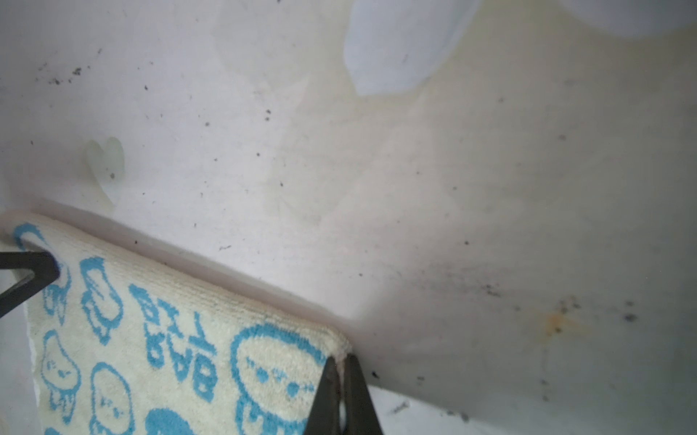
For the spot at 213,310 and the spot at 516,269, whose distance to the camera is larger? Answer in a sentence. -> In terms of distance to the camera, between the spot at 213,310 and the spot at 516,269 the larger belongs to the spot at 213,310.
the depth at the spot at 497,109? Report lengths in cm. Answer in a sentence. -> In this image, the depth of the spot at 497,109 is roughly 6.7 cm.
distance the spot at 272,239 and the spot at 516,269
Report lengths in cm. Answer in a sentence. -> A string stretched from the spot at 272,239 to the spot at 516,269 would measure 8.5 cm.
